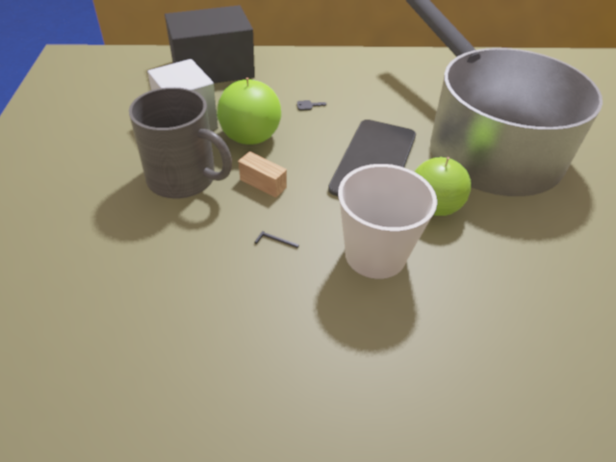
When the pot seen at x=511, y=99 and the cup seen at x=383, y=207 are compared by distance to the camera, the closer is the cup.
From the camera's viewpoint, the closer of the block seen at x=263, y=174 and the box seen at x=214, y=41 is the block.
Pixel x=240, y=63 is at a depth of 0.741 meters.
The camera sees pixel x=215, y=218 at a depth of 0.562 meters.
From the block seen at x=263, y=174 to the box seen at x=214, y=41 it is 0.248 meters.
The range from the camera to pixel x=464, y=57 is 0.636 meters.
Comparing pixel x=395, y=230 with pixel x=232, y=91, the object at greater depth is pixel x=232, y=91.
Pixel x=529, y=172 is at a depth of 0.577 meters.
